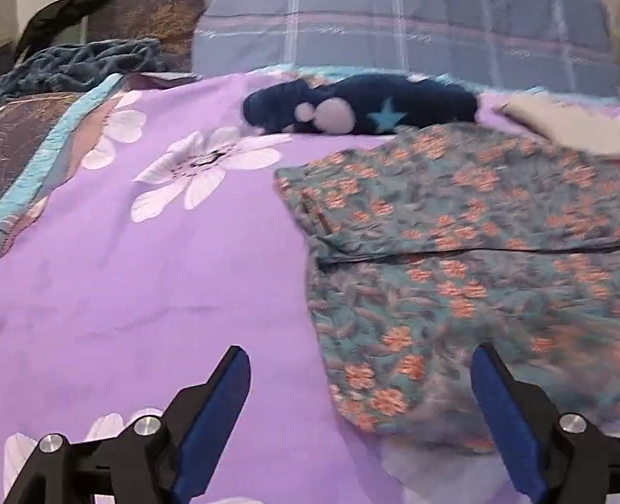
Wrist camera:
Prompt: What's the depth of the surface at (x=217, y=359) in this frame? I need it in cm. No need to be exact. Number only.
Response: 24

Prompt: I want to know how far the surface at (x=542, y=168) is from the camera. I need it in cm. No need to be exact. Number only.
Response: 41

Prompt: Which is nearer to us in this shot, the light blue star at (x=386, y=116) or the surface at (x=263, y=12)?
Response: light blue star at (x=386, y=116)

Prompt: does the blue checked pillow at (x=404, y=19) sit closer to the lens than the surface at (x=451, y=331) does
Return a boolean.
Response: False

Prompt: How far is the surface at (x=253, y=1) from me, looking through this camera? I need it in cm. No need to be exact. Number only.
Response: 92

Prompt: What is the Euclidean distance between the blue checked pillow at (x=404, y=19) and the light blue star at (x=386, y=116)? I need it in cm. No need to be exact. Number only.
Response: 67

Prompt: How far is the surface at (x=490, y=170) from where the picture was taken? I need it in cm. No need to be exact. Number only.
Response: 39

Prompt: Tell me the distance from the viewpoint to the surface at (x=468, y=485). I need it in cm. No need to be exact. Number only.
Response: 16

